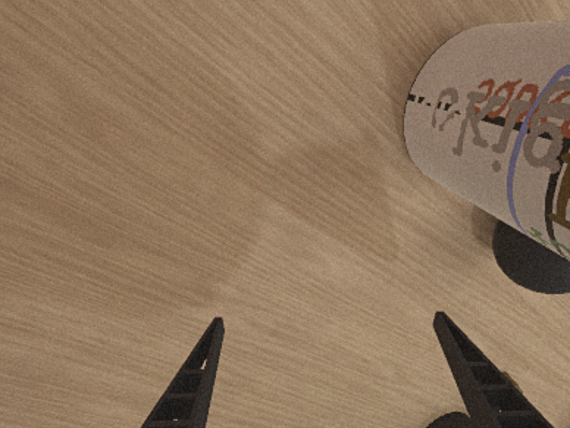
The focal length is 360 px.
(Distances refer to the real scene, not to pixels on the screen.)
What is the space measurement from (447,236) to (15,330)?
0.169 m

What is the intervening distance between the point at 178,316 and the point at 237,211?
0.050 m

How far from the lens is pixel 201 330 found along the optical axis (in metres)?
0.146

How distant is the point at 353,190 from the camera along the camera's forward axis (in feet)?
0.440

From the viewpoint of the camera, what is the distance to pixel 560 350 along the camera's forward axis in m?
0.209

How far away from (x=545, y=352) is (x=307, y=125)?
0.206 meters

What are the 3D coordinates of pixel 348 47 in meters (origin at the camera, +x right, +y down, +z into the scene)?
(0.020, -0.051, 0.113)

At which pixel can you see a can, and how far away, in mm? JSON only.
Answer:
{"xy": [564, 140], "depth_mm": 66}

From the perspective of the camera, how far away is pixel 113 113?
108 mm

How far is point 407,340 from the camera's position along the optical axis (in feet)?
0.575

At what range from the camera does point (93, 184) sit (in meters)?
0.115

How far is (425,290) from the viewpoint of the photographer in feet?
0.536

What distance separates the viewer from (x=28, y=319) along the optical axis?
0.424ft

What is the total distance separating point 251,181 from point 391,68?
0.194 ft

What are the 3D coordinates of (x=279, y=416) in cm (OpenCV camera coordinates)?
(-0.2, 10.3, 17.9)

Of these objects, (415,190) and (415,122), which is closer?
(415,122)
